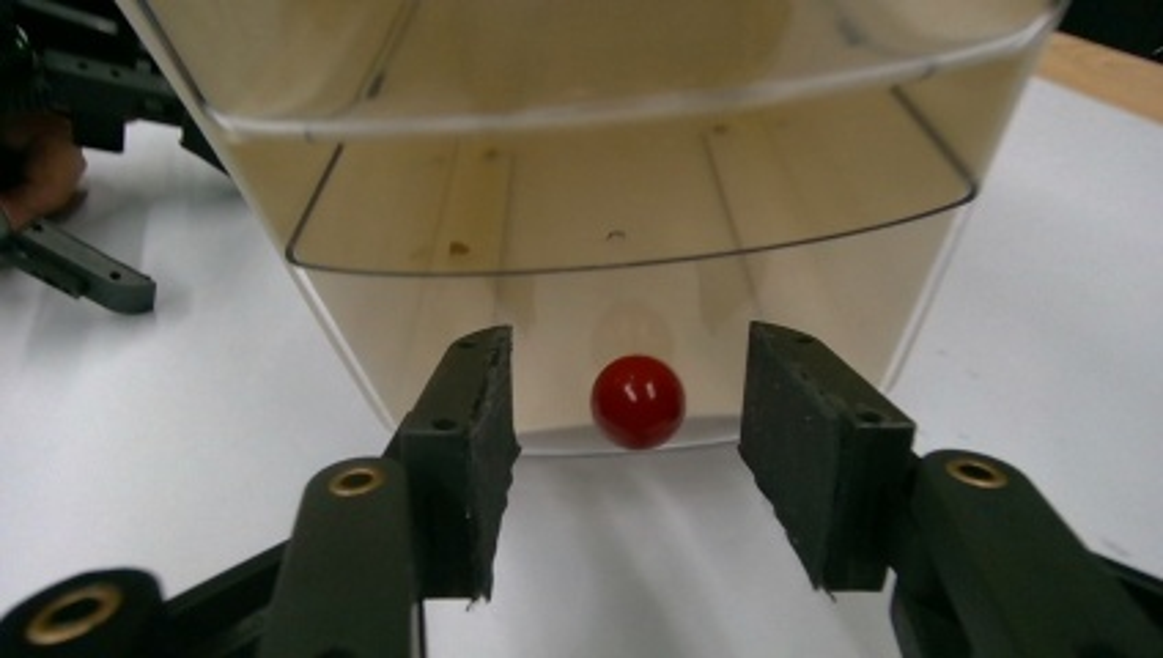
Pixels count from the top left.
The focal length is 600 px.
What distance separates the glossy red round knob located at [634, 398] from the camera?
approx. 98mm
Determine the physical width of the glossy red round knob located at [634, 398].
approx. 16mm
